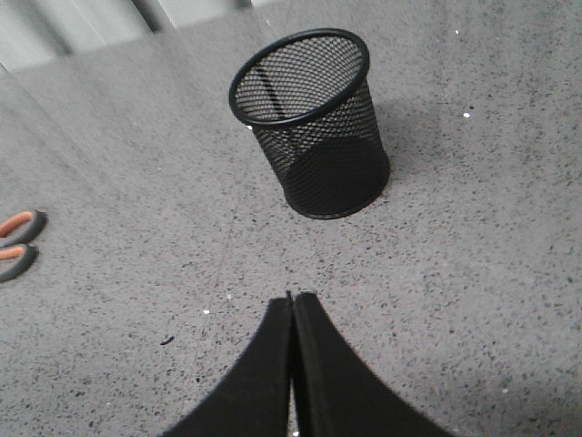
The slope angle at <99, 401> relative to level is 0°.
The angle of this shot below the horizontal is 47°.
